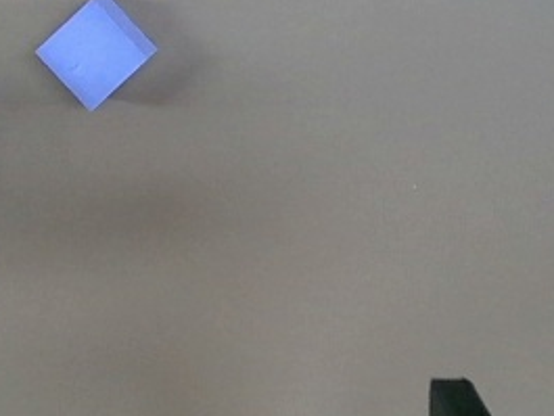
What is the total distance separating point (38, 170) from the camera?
2.187 ft

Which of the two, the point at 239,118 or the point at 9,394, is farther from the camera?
the point at 9,394

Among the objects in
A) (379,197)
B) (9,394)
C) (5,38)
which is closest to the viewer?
(5,38)

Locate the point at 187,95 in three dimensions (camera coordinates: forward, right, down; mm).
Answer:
(649, -73, -92)

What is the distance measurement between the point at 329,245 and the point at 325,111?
0.11 m

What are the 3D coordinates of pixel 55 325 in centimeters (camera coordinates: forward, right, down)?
(71.0, -19.2, 10.0)

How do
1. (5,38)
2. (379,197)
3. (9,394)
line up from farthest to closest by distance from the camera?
(9,394) → (379,197) → (5,38)

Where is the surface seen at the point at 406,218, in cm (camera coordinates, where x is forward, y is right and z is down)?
(68.3, 10.7, 0.7)

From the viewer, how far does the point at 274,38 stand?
63.6 cm

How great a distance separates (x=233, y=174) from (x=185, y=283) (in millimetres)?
104

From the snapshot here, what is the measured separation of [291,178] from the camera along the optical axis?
2.203 feet

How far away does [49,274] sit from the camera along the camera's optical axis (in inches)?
27.37

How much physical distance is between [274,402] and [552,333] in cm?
24.6

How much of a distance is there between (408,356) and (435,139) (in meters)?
0.19

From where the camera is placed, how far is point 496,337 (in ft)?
2.35

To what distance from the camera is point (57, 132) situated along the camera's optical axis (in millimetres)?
657

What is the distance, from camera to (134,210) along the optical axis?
0.68 m

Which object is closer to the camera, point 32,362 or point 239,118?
point 239,118

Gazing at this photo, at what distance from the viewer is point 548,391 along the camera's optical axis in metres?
0.73

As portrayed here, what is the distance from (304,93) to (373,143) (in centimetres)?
7.0

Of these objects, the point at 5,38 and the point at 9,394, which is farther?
the point at 9,394

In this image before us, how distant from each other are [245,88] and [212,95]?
2.8 centimetres

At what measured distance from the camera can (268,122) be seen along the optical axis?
656mm
